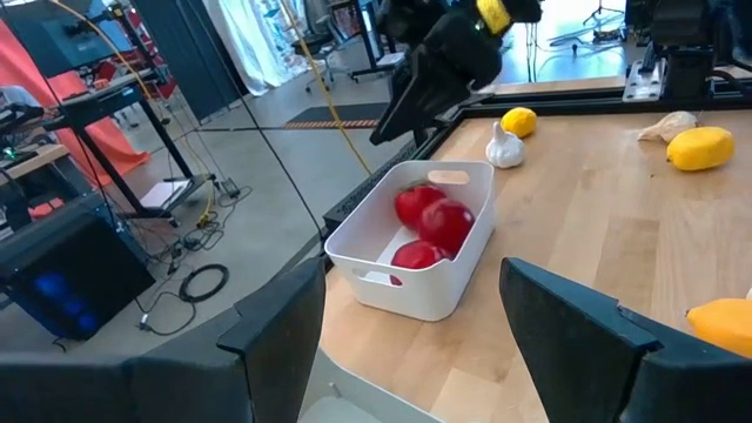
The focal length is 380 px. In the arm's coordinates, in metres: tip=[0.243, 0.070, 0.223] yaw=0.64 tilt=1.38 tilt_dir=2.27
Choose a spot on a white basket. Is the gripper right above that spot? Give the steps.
White basket: at (364, 242)
Spot straight below the gripper: below the picture
Offset right in the picture ~ -0.080 m
Offset up in the picture ~ 0.299 m
Picture right, in the arm's axes = (cos(yaw), sin(yaw)) = (cos(0.64), sin(0.64)) = (0.802, 0.597)
Picture up, in the arm's axes = (-sin(yaw), cos(yaw)) = (-0.597, 0.802)
Move = offset right * picture right + offset up * picture up = -0.080 * (0.802, 0.597) + 0.299 * (-0.597, 0.802) = (-0.243, 0.192) m
New position = tip + move = (0.243, 0.070) + (-0.243, 0.192) = (0.000, 0.262) m
Length of the move = sqrt((-0.243)**2 + 0.192**2) = 0.310 m
Lined up (within 0.02 m)? 0.310 >= 0.02, so no
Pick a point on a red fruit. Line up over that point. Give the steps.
Red fruit: at (448, 219)
Spot straight below the gripper: below the picture
Offset right in the picture ~ 0.024 m
Offset up in the picture ~ 0.276 m
Picture right, in the arm's axes = (cos(yaw), sin(yaw)) = (cos(0.64), sin(0.64)) = (0.802, 0.597)
Picture up, in the arm's axes = (-sin(yaw), cos(yaw)) = (-0.597, 0.802)
Move = offset right * picture right + offset up * picture up = 0.024 * (0.802, 0.597) + 0.276 * (-0.597, 0.802) = (-0.146, 0.236) m
New position = tip + move = (0.243, 0.070) + (-0.146, 0.236) = (0.097, 0.306) m
Length of the move = sqrt((-0.146)**2 + 0.236**2) = 0.278 m
Lined up to begin with (within 0.02 m)? 0.278 >= 0.02, so no
